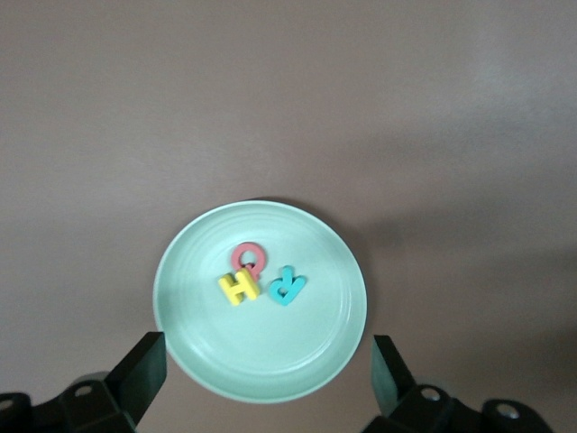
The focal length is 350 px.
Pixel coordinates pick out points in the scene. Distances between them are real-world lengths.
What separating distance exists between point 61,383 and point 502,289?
0.471 m

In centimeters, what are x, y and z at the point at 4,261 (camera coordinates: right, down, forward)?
(-29.6, 4.2, 35.7)

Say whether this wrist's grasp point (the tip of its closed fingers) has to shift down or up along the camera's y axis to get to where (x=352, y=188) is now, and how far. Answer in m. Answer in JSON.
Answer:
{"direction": "up", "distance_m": 0.092}

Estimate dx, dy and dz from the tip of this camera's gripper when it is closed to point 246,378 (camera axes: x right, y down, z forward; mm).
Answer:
(-35, 97, 187)

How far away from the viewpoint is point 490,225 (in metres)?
0.329

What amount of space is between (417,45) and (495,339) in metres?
0.292

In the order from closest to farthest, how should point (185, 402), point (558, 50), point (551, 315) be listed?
1. point (558, 50)
2. point (551, 315)
3. point (185, 402)

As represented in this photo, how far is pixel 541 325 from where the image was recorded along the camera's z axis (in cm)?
34.2

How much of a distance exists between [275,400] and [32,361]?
10.52 inches

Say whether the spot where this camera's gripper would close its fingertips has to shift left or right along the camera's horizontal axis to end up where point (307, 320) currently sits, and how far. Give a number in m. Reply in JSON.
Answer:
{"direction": "right", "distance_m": 0.027}

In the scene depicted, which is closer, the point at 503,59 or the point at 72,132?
the point at 503,59

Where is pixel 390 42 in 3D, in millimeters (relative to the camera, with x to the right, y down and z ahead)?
(88, -157, 307)

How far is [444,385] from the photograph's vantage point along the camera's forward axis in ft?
1.172

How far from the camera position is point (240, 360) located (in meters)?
0.355

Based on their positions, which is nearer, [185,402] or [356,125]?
[356,125]

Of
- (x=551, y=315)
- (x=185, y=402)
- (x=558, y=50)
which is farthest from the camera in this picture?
(x=185, y=402)

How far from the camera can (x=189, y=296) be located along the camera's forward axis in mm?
345

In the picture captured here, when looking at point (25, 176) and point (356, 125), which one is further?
point (25, 176)

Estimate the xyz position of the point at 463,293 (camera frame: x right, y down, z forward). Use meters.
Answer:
(0.169, 0.072, 0.341)

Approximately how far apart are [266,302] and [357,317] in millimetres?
89

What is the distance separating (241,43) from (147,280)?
24.5cm

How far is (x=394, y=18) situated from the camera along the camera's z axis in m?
0.304

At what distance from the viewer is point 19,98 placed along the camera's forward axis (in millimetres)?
330

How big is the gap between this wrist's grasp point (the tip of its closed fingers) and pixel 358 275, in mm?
168

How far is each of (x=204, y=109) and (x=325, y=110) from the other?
11.2cm

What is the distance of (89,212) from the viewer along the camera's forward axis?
34.5 centimetres

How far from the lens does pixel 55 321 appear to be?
36.6cm
